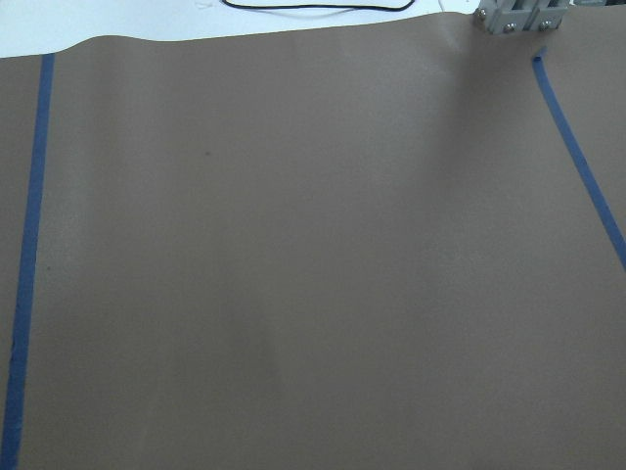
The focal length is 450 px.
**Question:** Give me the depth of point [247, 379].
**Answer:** 10.7 inches

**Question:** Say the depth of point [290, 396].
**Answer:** 10.5 inches

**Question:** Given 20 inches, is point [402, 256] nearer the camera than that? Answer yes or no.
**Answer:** yes

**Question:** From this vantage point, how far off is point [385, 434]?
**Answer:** 10.3 inches

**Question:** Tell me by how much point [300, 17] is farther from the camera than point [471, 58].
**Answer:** 6.6 inches

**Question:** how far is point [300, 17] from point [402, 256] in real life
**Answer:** 15.0 inches

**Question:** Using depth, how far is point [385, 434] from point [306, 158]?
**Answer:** 7.6 inches

